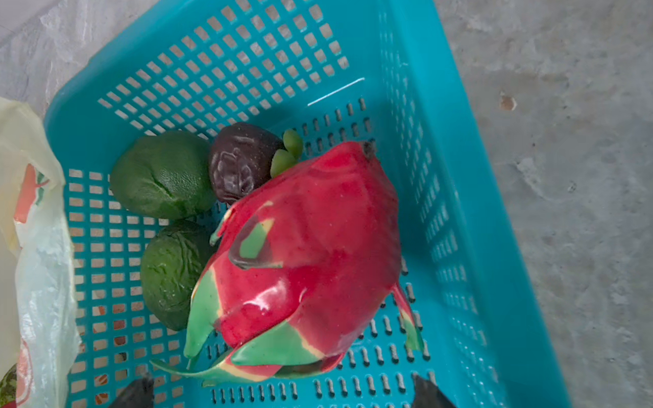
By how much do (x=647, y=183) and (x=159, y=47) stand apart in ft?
0.87

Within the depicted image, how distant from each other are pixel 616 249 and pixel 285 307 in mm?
159

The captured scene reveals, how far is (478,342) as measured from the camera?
137 mm

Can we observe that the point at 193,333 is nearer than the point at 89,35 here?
Yes

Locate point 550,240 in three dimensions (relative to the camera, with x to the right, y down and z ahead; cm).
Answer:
(11.3, 1.7, 19.1)

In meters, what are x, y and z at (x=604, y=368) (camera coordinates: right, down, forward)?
(0.127, 0.071, 0.179)

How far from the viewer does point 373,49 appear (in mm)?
216

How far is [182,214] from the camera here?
0.25 metres

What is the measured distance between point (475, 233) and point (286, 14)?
153 millimetres

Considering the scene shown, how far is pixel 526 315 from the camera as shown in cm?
10.4

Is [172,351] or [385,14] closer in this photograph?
[385,14]

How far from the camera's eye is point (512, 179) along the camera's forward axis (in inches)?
7.89

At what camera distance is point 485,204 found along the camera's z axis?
4.38 inches

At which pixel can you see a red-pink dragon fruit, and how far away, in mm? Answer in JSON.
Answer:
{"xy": [306, 256], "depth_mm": 136}

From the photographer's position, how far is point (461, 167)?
0.12 metres

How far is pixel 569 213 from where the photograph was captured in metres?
0.19

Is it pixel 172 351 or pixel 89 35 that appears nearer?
pixel 172 351

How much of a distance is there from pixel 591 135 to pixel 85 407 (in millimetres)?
326

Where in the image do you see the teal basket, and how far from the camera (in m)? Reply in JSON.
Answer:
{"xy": [284, 33], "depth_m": 0.209}
